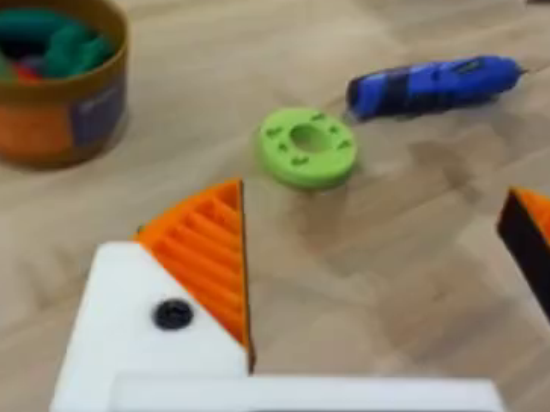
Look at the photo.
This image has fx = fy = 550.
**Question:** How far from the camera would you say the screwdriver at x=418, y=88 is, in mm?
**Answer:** 543 millimetres.

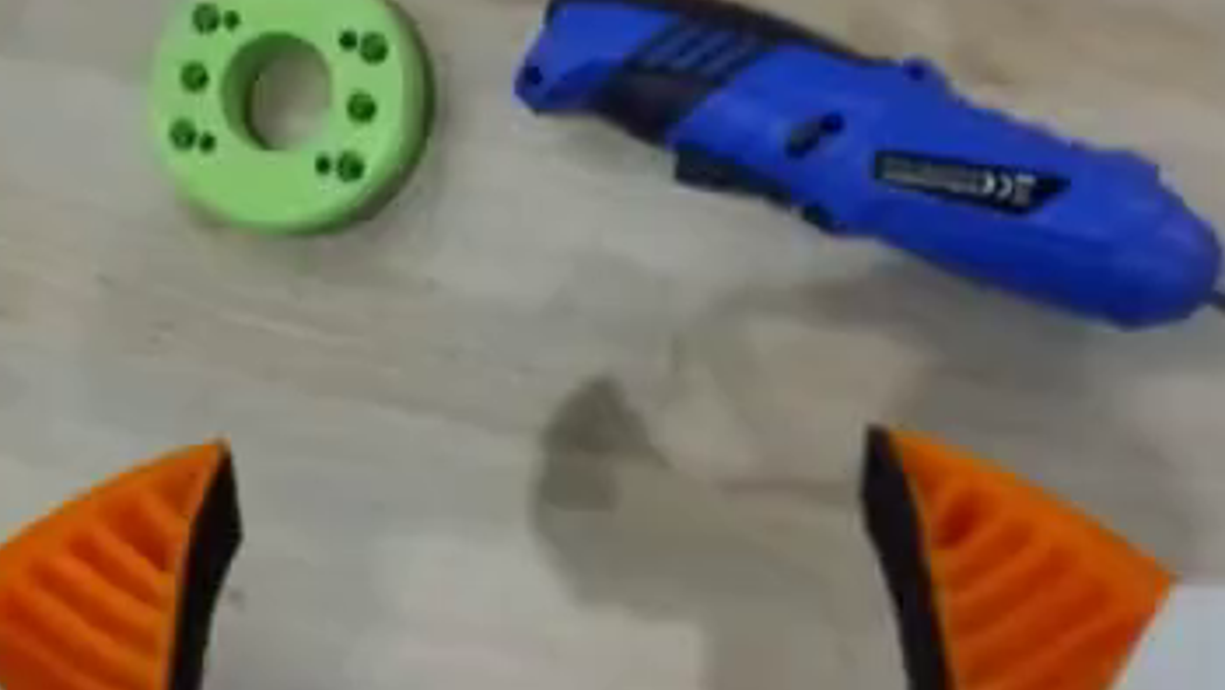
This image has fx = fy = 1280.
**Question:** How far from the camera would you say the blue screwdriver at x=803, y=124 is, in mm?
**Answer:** 357 millimetres.

